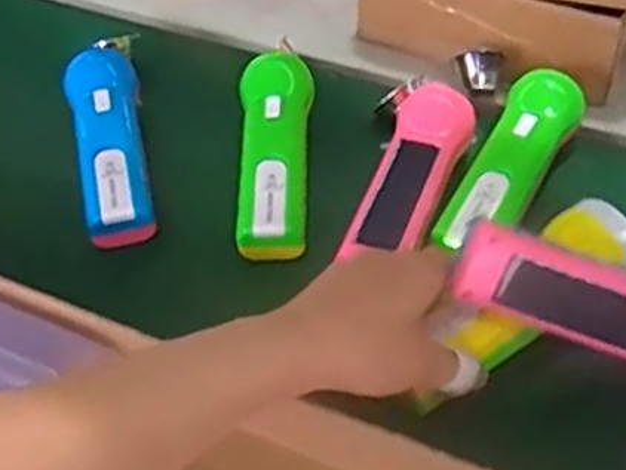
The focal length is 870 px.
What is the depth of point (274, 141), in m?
0.570
